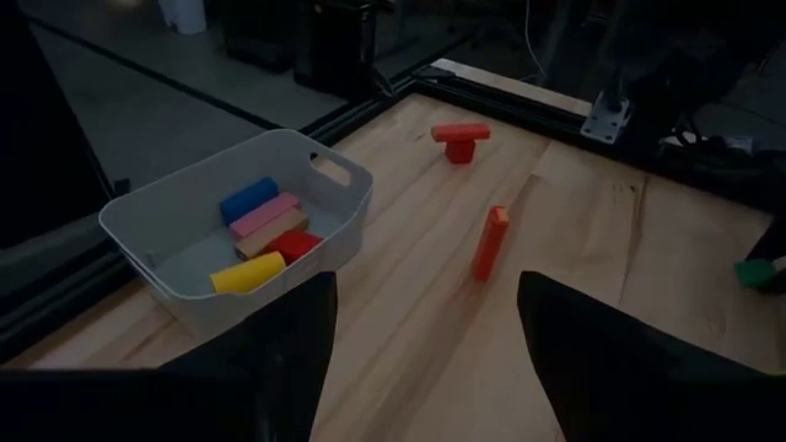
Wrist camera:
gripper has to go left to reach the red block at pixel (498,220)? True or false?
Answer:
false
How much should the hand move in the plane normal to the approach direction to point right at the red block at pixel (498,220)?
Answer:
right 7.8 cm, down 5.9 cm
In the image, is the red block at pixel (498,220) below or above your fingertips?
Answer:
above
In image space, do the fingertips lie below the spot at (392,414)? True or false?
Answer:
false
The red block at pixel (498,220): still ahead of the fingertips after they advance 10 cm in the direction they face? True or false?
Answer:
true
